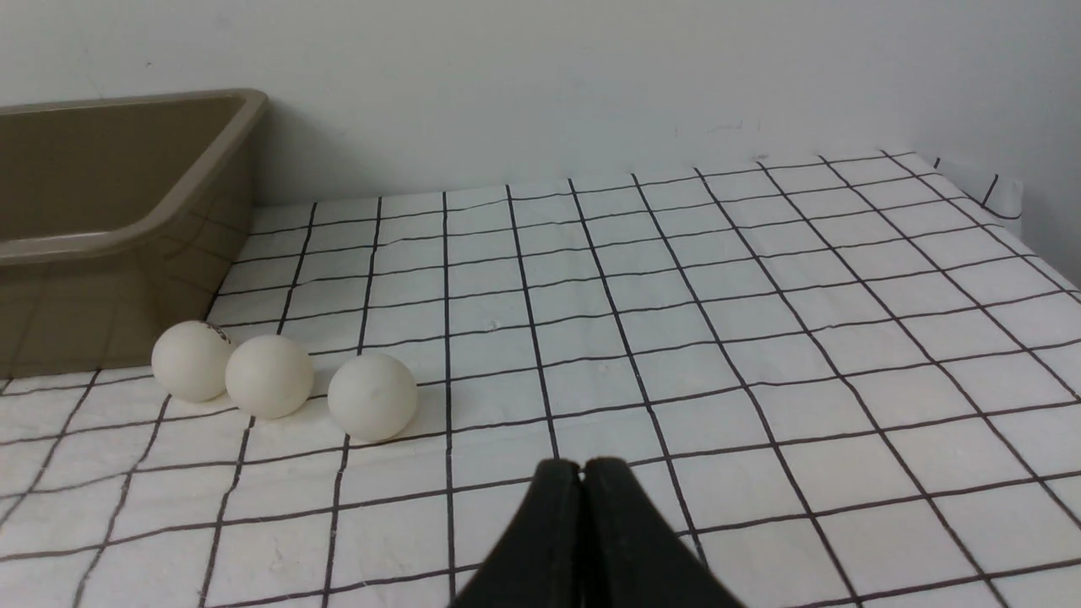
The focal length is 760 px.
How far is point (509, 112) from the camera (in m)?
0.562
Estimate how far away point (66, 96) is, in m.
0.540
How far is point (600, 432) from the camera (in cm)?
35.3
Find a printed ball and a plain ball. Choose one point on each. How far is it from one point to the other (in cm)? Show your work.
Printed ball: pixel (192, 347), depth ≈ 37.8 cm
Plain ball: pixel (268, 370), depth ≈ 36.4 cm
Gap in the image plane ≈ 4.3 cm
Depth gap = 37.8 - 36.4 = 1.4 cm
Total distance = √(gap in the image plane² + depth gap²) = √(4.3² + 1.4²) = 4.5 cm
